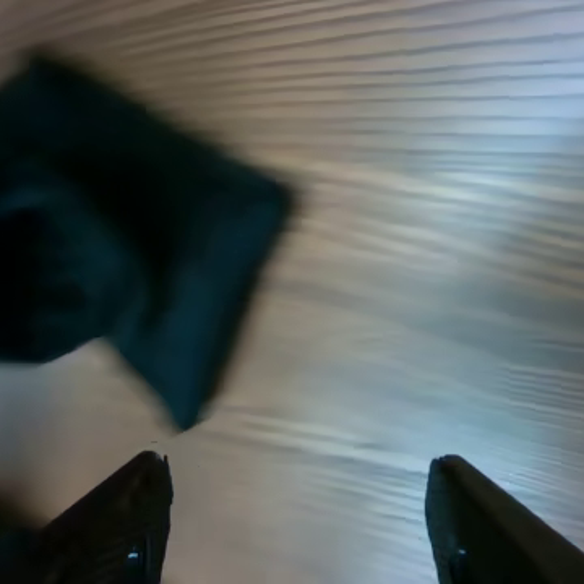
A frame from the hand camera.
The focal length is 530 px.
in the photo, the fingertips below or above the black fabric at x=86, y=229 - below
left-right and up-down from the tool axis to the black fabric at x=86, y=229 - left 15.0 cm, then down 4.4 cm
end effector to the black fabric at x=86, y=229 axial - 28.1 cm
